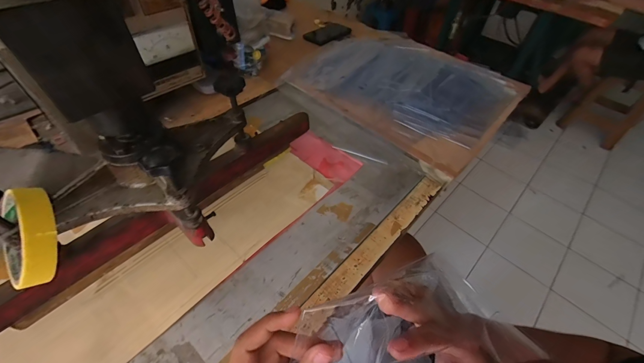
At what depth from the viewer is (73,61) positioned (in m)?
0.196

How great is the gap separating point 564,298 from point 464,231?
20.27 inches

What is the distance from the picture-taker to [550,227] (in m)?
1.632

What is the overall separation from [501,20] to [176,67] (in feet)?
8.779

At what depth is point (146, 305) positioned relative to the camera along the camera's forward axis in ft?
1.138

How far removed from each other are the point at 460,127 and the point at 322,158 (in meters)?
0.316

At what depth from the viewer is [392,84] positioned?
0.699 m

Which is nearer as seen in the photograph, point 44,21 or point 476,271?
point 44,21

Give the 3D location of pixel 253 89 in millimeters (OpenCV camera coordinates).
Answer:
(-169, -227, 682)

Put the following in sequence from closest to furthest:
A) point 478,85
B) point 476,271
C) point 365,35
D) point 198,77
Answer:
point 198,77
point 478,85
point 365,35
point 476,271

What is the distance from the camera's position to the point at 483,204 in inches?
66.94

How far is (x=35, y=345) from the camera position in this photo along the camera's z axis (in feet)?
1.029

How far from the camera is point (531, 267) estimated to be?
4.602 feet

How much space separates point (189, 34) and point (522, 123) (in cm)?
266.5

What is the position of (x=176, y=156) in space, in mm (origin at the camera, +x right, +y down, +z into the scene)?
(-131, -22, 249)

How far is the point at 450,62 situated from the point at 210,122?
28.12 inches

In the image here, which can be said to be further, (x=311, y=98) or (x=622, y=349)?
(x=311, y=98)

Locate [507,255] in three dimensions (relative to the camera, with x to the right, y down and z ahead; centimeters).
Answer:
(96.7, 38.7, 144.7)

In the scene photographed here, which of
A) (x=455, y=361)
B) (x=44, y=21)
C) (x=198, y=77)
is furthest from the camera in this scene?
(x=198, y=77)

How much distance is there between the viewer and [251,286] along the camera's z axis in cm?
36.6

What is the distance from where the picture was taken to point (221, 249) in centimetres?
39.5

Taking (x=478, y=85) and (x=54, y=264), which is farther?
(x=478, y=85)

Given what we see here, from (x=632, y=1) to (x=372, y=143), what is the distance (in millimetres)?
2140
